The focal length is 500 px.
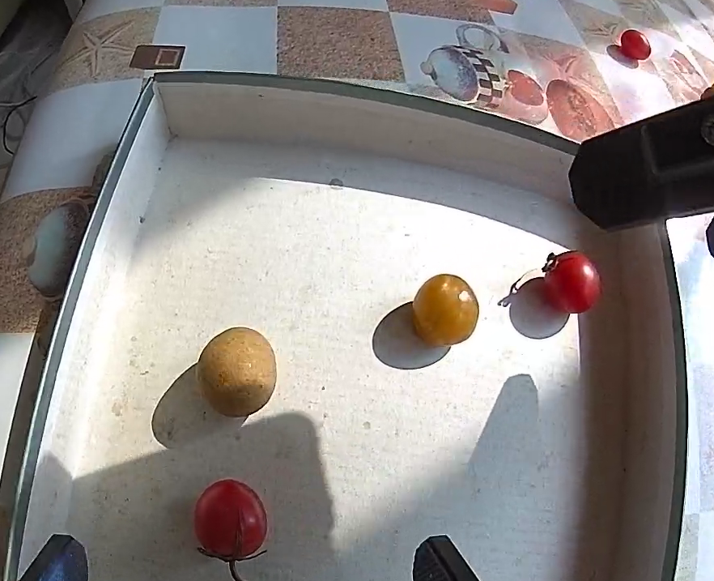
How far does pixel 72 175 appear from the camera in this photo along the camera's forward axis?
0.188 m

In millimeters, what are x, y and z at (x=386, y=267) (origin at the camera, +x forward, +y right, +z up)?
(185, 11, 9)

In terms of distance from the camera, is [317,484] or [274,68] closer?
[317,484]

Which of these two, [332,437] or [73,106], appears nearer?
[332,437]

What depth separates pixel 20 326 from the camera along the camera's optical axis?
15.9cm

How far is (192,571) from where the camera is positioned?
5.25 inches

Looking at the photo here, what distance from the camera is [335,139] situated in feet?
0.665

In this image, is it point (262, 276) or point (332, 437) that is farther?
point (262, 276)

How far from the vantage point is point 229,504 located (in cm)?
12.8

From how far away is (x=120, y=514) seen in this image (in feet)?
0.452

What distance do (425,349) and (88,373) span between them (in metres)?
0.117

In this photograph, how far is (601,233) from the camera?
21.0 cm

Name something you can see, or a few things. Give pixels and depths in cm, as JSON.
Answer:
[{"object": "round fruit", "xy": [237, 373], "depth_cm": 13.8}, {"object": "tomato", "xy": [231, 516], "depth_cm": 12.6}, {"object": "tabletop", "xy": [326, 24], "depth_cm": 24.9}, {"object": "tray", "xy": [642, 373], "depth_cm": 17.6}]

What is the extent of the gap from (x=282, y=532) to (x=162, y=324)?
83 millimetres

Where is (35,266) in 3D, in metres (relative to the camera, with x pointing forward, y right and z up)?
(0.169, -0.125, 0.015)

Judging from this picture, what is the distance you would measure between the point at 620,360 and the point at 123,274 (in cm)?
19.9

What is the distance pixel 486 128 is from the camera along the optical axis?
0.188 meters

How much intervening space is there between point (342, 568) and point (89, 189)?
0.177m
